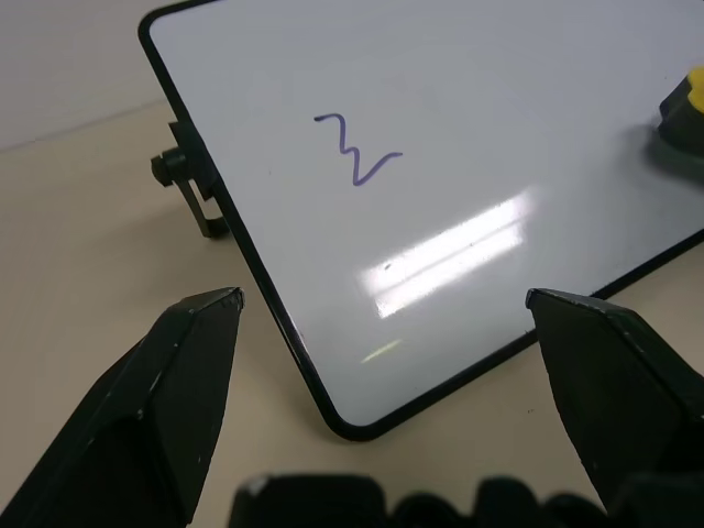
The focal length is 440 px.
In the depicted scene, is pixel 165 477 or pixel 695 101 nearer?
pixel 165 477

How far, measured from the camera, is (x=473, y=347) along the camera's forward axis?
0.17 meters

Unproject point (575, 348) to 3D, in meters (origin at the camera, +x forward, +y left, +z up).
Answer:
(0.084, -0.044, -0.016)

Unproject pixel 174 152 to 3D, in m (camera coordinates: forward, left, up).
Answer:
(0.163, 0.067, 0.044)

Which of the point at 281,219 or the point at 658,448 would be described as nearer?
the point at 658,448

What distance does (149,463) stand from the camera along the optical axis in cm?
6.4

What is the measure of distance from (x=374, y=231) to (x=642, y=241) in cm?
12.1

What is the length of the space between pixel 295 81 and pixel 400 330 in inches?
4.80

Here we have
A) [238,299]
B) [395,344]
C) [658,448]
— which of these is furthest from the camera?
[395,344]

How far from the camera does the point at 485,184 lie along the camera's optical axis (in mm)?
193

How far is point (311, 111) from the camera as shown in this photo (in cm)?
19.5

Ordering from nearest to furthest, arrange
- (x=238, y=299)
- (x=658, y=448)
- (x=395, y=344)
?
(x=658, y=448)
(x=238, y=299)
(x=395, y=344)

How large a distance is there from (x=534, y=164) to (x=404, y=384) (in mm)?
117

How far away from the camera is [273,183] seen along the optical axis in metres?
0.18

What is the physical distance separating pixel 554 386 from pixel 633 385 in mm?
26

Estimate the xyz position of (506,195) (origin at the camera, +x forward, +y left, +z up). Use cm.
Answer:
(19.2, -6.9, 3.3)

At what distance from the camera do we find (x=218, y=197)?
0.18 m

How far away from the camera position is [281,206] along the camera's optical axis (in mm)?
182

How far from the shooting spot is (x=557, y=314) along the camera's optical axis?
0.09 metres

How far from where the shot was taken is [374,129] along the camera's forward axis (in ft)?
0.64

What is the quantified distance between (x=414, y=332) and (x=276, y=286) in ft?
0.19

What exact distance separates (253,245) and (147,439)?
0.395 feet

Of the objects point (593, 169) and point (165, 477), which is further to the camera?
point (593, 169)
